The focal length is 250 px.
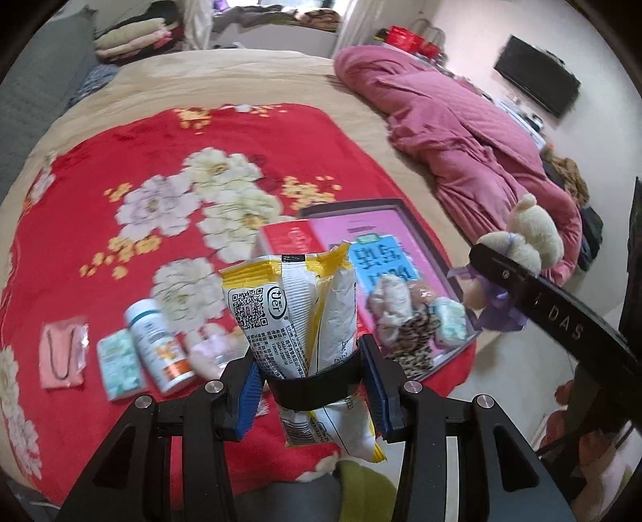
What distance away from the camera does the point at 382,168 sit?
579mm

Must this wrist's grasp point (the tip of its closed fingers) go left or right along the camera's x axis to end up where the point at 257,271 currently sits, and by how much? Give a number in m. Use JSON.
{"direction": "left", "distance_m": 0.022}

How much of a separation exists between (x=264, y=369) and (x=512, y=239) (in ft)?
0.565

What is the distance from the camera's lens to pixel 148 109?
0.498 m

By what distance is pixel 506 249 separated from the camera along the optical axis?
13.3 cm

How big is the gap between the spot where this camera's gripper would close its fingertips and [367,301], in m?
0.240

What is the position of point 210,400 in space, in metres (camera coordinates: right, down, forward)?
(-0.035, 0.041, 0.068)

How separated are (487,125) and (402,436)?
0.981m

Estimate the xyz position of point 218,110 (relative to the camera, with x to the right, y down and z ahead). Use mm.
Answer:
(-257, -432, 509)

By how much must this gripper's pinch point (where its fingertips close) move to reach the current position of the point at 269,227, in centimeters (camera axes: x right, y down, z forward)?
(-5.4, -8.9, 14.8)

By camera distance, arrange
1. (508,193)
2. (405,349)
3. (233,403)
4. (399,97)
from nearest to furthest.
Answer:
(233,403) → (405,349) → (508,193) → (399,97)

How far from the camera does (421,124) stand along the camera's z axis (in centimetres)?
60.2

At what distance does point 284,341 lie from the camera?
0.090 metres

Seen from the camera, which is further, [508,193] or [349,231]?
[508,193]

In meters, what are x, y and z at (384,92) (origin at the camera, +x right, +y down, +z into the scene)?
(0.259, -0.690, 0.727)

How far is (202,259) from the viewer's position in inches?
12.70

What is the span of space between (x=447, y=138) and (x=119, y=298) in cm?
77.4

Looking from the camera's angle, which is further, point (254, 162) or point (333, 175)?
point (333, 175)

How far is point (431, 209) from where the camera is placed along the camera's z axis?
540mm

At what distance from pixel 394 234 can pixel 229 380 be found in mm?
421

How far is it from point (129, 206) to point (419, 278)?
0.532m

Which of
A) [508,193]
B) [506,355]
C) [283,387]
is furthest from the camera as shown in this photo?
[506,355]

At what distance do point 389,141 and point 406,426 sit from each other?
2.673 feet

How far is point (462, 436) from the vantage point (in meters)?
0.061

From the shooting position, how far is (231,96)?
2.023ft

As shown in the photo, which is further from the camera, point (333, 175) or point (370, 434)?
point (333, 175)

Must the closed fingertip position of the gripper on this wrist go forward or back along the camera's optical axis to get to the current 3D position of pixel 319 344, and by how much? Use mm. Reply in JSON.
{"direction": "back", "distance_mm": 38}
